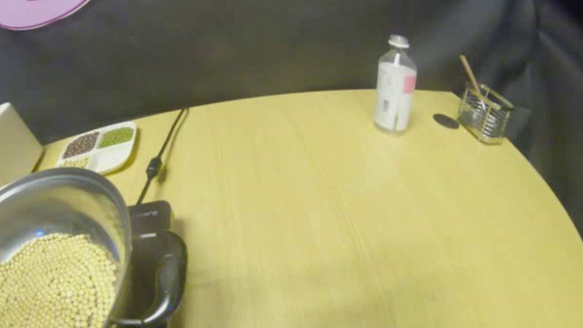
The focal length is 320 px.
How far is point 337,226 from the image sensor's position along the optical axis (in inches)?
14.56

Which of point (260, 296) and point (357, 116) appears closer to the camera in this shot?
point (260, 296)

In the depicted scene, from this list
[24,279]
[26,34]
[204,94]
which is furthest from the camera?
[204,94]

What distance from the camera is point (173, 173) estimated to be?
44.9cm

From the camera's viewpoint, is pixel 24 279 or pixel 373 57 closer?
pixel 24 279

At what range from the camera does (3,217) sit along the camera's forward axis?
0.766 feet

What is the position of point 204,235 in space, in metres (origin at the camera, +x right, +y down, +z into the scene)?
(-0.105, 0.098, 0.354)

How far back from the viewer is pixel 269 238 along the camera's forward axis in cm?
35.3

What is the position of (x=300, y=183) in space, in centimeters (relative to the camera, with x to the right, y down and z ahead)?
(1.3, 3.0, 43.0)

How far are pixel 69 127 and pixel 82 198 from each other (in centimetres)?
39.8

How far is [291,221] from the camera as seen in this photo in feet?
1.230

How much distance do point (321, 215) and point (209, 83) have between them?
37.7cm

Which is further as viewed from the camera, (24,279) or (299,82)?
(299,82)

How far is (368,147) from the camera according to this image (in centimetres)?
50.4

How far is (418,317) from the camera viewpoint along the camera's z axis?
0.274m

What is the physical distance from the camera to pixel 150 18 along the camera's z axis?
453 mm

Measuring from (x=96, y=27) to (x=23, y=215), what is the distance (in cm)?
39.1

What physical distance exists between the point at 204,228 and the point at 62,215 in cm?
17.4

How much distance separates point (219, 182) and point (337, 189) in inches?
6.47

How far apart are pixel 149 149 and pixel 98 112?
16.8cm

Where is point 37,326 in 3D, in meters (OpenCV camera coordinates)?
(-0.228, 0.159, 0.172)

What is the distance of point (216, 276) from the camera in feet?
1.013

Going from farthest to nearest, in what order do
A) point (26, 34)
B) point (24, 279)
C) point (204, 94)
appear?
point (204, 94) > point (26, 34) > point (24, 279)
